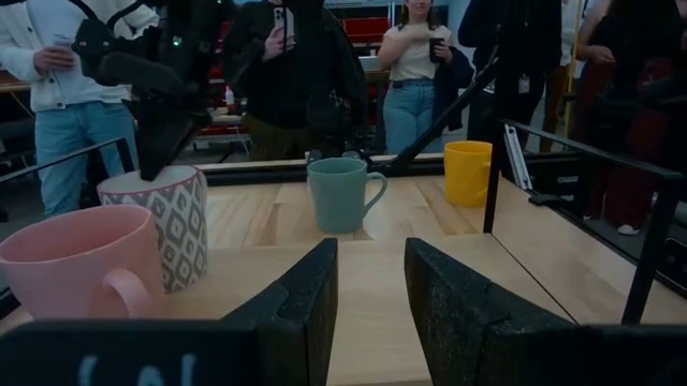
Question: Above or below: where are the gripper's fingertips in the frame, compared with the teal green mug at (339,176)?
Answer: below

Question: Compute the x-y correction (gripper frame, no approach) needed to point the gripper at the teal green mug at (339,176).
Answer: 0.021 m to the left, 0.083 m down

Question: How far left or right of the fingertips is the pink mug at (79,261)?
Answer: 0.173 m to the left

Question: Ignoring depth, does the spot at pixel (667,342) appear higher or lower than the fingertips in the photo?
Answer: lower

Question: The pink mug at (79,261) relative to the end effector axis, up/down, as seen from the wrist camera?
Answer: 0.054 m down

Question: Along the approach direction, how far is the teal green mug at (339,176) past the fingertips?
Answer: 0.365 m

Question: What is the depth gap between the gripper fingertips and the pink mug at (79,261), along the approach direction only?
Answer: 0.087 m

